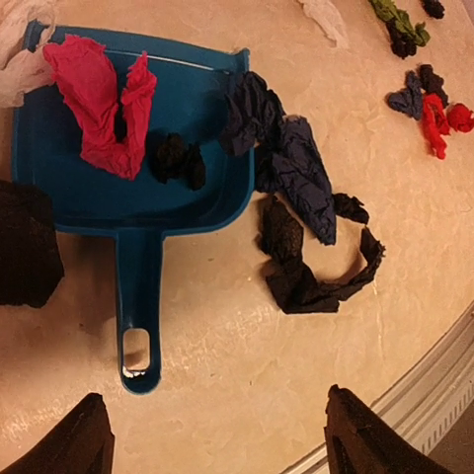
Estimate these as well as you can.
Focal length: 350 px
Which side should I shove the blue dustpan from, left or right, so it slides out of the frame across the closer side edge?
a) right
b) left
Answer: a
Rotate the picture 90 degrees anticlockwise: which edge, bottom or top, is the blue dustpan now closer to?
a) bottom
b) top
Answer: a
